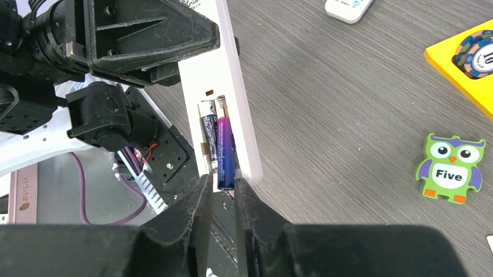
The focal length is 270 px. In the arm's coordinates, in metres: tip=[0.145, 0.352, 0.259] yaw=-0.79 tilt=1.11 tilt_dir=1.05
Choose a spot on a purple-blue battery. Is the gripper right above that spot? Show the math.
Purple-blue battery: at (225, 136)
Going straight down, the gripper lands at: (227, 182)
Gap right in the image ≈ -0.001 m
Gap up in the image ≈ 0.026 m
Image right, in the arm's axes = (cos(yaw), sin(yaw)) = (cos(-0.79), sin(-0.79)) = (0.704, -0.710)
Image up, in the arm's axes = (-sin(yaw), cos(yaw)) = (0.710, 0.704)
Move = gap right · image right + gap up · image up = -0.001 · (0.704, -0.710) + 0.026 · (0.710, 0.704) = (0.018, 0.019) m
Goal = tip + move = (0.145, 0.352) + (0.018, 0.019) = (0.163, 0.371) m
Distance to move = √(0.018² + 0.019²) = 0.026 m
Lined up (within 0.02 m)? 0.026 ≥ 0.02, so no
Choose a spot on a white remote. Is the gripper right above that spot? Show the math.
White remote: at (351, 15)
Going straight down, the gripper lands at: (227, 182)
Gap right in the image ≈ 0.064 m
Gap up in the image ≈ 0.215 m
Image right, in the arm's axes = (cos(yaw), sin(yaw)) = (cos(-0.79), sin(-0.79)) = (0.704, -0.710)
Image up, in the arm's axes = (-sin(yaw), cos(yaw)) = (0.710, 0.704)
Move = gap right · image right + gap up · image up = 0.064 · (0.704, -0.710) + 0.215 · (0.710, 0.704) = (0.198, 0.106) m
Goal = tip + move = (0.145, 0.352) + (0.198, 0.106) = (0.343, 0.458) m
Distance to move = √(0.198² + 0.106²) = 0.225 m
Lined up (within 0.02 m)? 0.225 ≥ 0.02, so no
